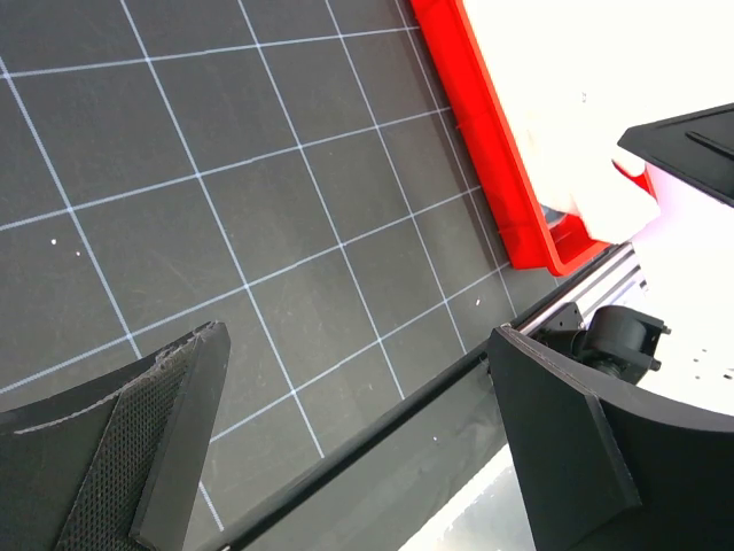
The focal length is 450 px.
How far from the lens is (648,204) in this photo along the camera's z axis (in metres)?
0.53

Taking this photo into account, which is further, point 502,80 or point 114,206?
point 502,80

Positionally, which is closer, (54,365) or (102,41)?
(54,365)

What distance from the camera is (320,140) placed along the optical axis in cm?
47.5

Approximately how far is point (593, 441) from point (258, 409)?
1.191 ft

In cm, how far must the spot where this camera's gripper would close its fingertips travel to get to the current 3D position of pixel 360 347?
32.5

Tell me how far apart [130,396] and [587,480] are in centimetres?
8.9

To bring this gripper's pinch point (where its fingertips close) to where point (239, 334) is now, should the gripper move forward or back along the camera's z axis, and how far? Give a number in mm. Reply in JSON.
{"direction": "forward", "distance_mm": 255}

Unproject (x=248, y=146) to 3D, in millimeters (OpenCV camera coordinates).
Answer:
(-115, -126, 431)

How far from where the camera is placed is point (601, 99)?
2.116ft

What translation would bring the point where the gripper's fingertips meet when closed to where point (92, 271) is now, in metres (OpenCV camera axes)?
(-0.213, -0.023, 0.200)

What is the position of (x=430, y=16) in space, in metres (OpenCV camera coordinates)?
(0.077, -0.320, 0.548)

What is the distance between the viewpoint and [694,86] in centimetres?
61.8

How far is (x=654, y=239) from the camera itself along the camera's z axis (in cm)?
74.6

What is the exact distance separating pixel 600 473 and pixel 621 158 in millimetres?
674

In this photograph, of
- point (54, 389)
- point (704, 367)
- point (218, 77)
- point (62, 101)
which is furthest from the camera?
point (704, 367)

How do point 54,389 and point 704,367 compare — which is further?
point 704,367

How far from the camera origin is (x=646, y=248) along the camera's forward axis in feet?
2.50

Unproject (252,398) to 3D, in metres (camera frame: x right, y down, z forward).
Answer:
(-0.104, 0.109, 0.404)

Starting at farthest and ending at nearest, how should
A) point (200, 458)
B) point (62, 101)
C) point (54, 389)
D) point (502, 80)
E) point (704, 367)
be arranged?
1. point (502, 80)
2. point (704, 367)
3. point (62, 101)
4. point (54, 389)
5. point (200, 458)

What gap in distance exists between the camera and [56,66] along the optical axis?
0.35 m

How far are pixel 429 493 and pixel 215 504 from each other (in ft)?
0.75

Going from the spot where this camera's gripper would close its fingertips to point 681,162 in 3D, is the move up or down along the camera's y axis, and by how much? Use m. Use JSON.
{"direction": "up", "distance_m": 0.088}

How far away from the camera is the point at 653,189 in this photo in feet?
2.27

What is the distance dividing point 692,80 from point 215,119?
0.64m

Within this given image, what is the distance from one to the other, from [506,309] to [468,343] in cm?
8.3

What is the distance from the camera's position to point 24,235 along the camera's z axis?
12.99 inches
